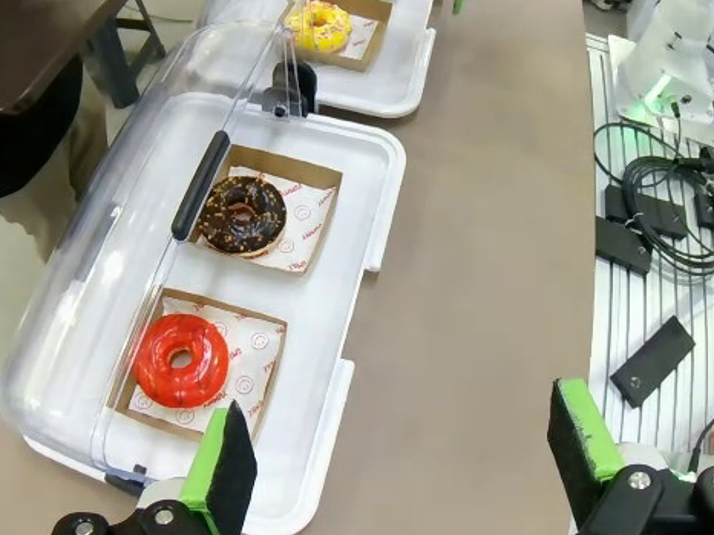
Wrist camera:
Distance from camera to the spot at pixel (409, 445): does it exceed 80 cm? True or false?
false

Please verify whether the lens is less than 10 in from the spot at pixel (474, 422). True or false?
false

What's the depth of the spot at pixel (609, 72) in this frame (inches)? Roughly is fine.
roughly 38 in

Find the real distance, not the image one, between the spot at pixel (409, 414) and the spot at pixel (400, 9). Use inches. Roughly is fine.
roughly 23 in

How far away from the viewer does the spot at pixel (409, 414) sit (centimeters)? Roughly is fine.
roughly 53 cm

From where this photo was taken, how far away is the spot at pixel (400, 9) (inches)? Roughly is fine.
roughly 30 in

